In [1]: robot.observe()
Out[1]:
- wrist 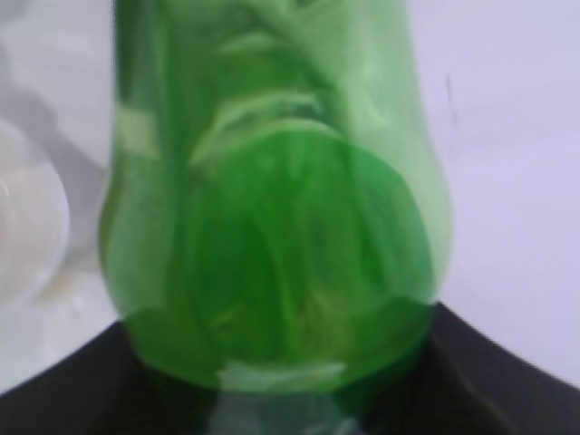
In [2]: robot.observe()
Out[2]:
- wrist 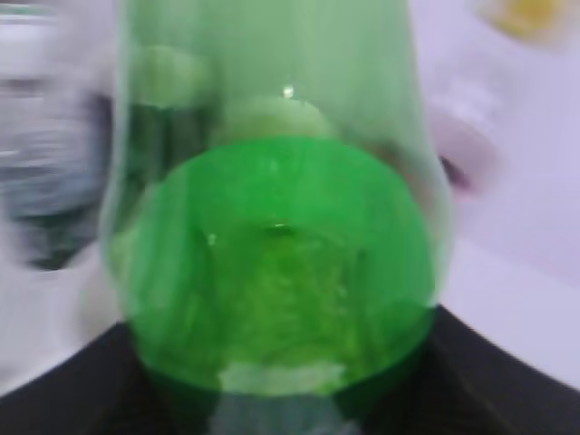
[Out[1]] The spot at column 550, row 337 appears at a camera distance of 32.3 cm.
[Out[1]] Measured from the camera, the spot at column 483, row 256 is 35.3 cm away.
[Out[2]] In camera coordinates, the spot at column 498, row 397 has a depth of 6.2 cm.
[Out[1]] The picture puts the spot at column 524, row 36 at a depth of 34.9 cm.
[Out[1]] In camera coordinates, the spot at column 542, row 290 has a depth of 32.9 cm.
